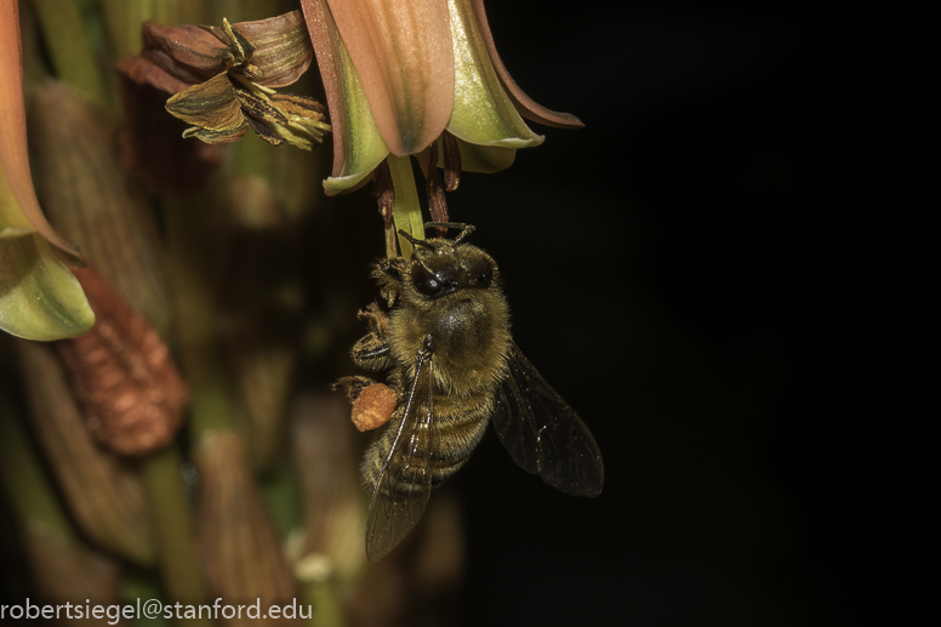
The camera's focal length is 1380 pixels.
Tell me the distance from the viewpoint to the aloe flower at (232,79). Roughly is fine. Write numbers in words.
Fifty-nine millimetres
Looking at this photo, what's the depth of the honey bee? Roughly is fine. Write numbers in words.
Sixty-eight millimetres
